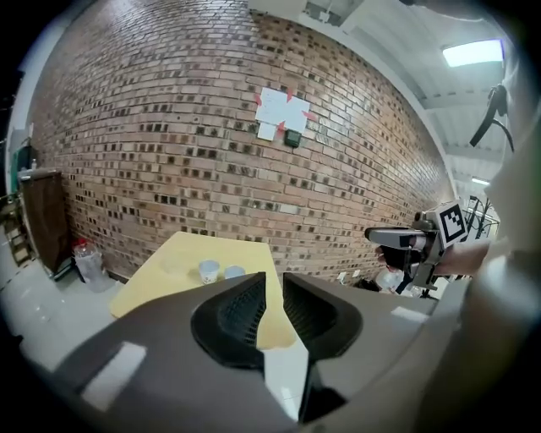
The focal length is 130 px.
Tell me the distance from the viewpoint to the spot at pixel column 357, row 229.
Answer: 101.2 centimetres
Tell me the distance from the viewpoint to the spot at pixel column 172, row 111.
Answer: 49.7 centimetres
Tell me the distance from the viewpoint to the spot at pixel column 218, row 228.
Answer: 77.1 centimetres
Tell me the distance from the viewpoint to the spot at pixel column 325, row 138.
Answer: 71.8 centimetres
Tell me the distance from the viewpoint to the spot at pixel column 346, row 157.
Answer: 78.4 centimetres
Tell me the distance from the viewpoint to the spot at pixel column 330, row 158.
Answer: 76.6 centimetres
